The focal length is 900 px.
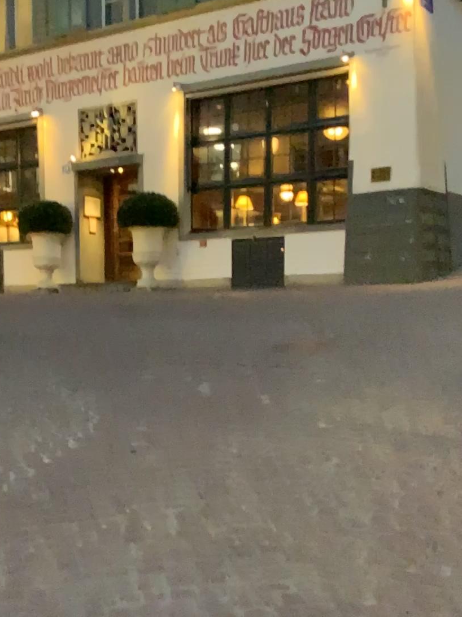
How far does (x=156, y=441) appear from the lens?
15.7 ft

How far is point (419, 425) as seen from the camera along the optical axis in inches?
196

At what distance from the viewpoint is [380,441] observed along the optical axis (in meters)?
4.70

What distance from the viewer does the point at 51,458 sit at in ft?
14.7

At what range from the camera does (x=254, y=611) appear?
281 centimetres

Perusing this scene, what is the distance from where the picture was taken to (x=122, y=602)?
9.40 ft

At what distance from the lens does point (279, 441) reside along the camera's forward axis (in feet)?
15.6
